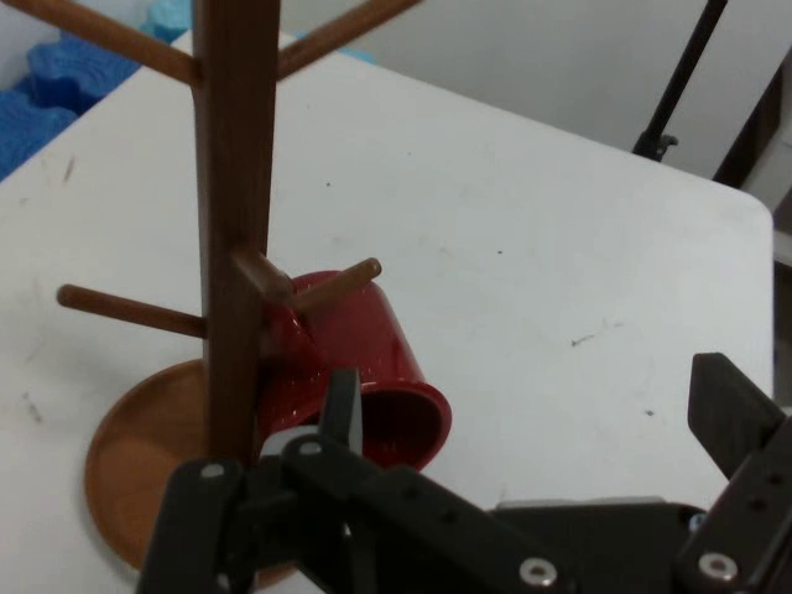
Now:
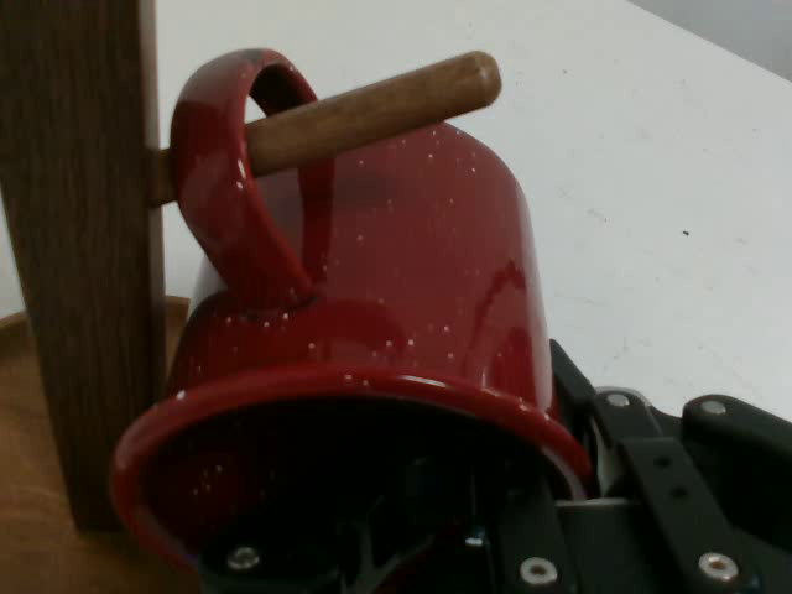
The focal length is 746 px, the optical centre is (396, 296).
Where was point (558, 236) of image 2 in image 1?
[426, 289]
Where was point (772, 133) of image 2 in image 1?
[546, 193]
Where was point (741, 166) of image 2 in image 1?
[528, 221]
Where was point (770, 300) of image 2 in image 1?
[547, 305]
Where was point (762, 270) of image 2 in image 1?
[543, 288]
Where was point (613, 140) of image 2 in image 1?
[449, 218]
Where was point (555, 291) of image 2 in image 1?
[428, 323]
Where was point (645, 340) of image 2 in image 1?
[481, 343]
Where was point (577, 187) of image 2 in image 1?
[432, 255]
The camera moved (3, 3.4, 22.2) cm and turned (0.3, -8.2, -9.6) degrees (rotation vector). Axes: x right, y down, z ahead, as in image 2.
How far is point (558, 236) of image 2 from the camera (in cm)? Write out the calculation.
In image 1: (426, 289)
Lens distortion: small
Corrected for the turn = (426, 289) rotated by (-0.3, 8.2, 9.6) degrees = (534, 307)
Shift in y = 307 − 236 = 71 px
Pixels from centre = 307 − 296 = 11 px
Depth = (focal length × move down − pixels from centre × move ahead) / shift = (746 × 3.4 − 11 × 22.2) / 71 = (2536.4 − 244.2) / 71 = 2292.2 / 71 = 32.3 cm
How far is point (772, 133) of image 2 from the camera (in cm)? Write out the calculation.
In image 1: (546, 193)
Lens distortion: small
Corrected for the turn = (546, 193) rotated by (-0.3, 8.2, 9.6) degrees = (676, 229)
Shift in x = 676 − 772 = -96 px
Pixels from centre = 676 − 396 = 280 px
Depth = (focal length × move right − pixels from centre × move ahead) / shift = (746 × 3 − 280 × 22.2) / (-96) = (2238 − 6216) / (-96) = -3978 / (-96) = 41.4 cm
